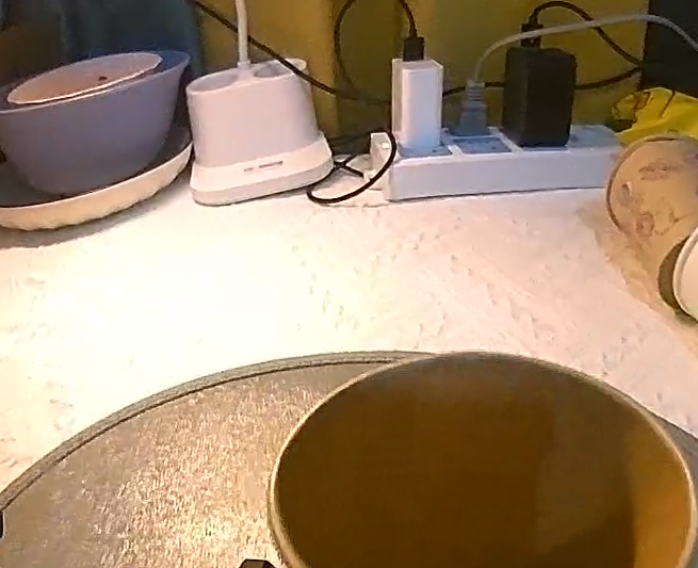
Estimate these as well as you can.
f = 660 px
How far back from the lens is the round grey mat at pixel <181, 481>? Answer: About 0.23 metres
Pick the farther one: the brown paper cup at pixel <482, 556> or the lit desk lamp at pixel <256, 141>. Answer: The lit desk lamp
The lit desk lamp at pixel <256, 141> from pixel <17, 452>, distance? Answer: About 0.29 metres
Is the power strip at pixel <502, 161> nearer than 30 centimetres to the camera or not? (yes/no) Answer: No
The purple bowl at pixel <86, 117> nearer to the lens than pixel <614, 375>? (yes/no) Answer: No
